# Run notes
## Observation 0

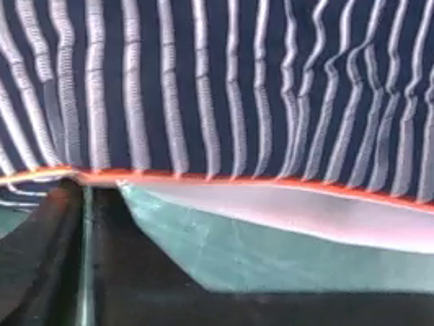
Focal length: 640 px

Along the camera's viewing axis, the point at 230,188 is sixteen centimetres out.
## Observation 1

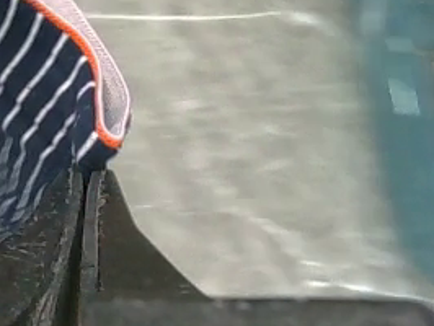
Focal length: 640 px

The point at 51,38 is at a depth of fifteen centimetres.
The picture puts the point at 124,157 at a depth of forty-five centimetres.
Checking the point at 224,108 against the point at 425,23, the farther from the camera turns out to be the point at 425,23.
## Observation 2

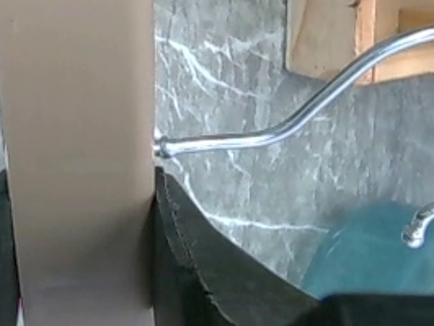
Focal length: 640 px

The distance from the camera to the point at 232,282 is nine centimetres.
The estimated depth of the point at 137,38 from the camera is eleven centimetres.
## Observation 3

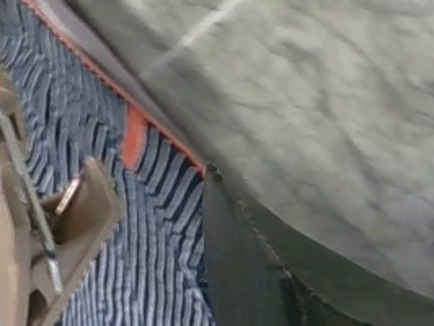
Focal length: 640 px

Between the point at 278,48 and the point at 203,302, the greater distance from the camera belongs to the point at 203,302.
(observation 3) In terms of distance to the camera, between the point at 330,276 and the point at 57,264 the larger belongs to the point at 57,264.
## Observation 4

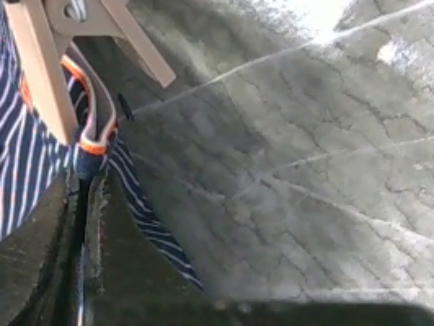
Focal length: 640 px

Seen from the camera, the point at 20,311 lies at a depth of seven centimetres.
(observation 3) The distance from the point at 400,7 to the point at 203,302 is fourteen centimetres.
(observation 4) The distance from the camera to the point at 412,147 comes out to nineteen centimetres.
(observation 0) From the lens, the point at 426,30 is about fourteen centimetres away.
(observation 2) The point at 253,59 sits thirty-eight centimetres from the camera.
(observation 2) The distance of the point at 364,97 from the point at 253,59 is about eleven centimetres.
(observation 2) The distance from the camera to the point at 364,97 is forty-six centimetres.
